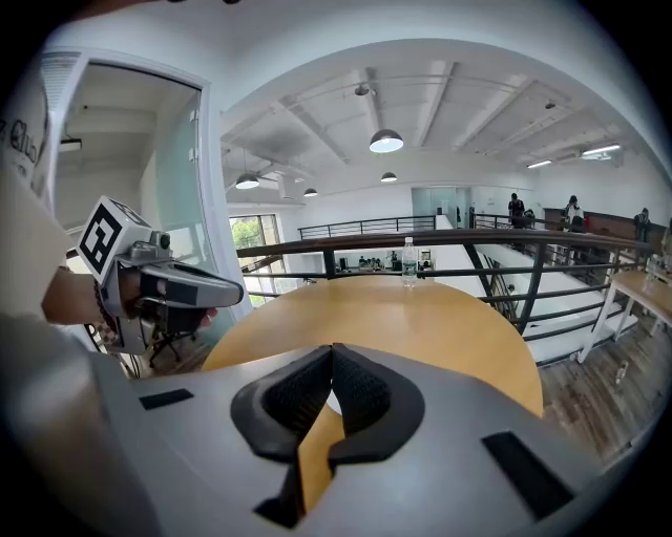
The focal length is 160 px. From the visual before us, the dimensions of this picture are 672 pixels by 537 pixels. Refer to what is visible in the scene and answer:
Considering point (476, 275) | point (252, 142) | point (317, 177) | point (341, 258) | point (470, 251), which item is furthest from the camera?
point (341, 258)

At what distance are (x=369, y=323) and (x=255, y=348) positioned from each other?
0.376m

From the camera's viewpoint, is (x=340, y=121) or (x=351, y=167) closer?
(x=340, y=121)

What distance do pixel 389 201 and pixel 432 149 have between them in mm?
2198

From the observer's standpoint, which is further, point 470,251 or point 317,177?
point 317,177

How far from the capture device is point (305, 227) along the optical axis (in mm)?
5975

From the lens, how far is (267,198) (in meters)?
4.254

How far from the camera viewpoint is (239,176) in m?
2.590

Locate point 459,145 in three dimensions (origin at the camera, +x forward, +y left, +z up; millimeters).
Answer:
(3366, -3714, 3631)

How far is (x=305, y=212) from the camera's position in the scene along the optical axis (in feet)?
18.961

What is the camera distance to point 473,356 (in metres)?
0.287

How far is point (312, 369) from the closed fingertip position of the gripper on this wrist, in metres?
0.024

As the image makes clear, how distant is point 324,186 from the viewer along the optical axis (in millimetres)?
5194

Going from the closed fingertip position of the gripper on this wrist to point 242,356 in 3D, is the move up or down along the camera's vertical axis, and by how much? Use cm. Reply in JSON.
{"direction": "down", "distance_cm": 22.6}

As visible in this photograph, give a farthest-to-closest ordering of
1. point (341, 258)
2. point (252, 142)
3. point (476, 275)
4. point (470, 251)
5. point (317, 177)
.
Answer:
point (341, 258), point (317, 177), point (470, 251), point (252, 142), point (476, 275)

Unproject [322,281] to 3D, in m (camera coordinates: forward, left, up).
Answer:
(0.919, 0.076, -0.093)

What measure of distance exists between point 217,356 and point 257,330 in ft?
0.541

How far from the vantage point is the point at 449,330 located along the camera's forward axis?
0.390 metres

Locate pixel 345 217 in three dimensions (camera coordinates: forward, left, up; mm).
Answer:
(5468, -354, 1698)

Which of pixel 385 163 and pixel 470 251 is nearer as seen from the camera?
pixel 470 251

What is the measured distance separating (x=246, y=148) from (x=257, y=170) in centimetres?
85.1

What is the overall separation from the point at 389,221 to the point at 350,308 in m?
5.136

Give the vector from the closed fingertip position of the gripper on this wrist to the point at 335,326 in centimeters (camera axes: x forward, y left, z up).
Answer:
(40.4, -0.5, -15.1)

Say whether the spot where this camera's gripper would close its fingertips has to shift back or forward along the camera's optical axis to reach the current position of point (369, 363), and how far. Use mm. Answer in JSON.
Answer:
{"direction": "back", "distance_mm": 27}

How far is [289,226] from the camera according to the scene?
19.151 feet

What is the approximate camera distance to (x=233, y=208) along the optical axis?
3718 millimetres

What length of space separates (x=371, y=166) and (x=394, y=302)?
5291 mm
